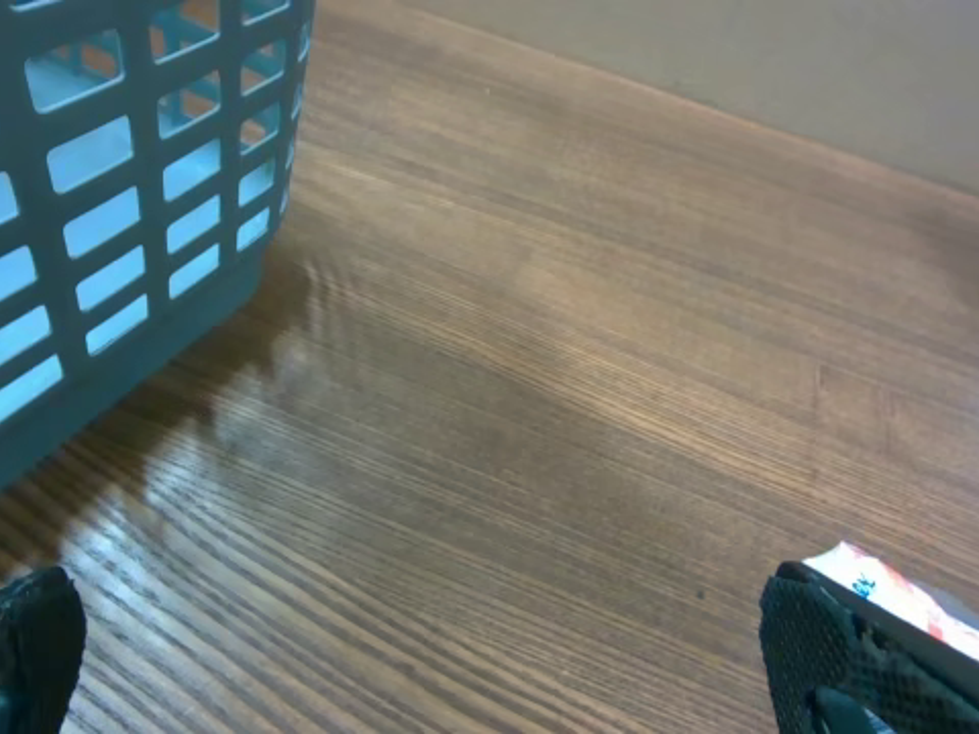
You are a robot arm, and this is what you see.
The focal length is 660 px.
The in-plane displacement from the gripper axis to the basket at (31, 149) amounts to 9.1 cm to the left and 5.1 cm up.
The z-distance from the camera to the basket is 15.3 cm.
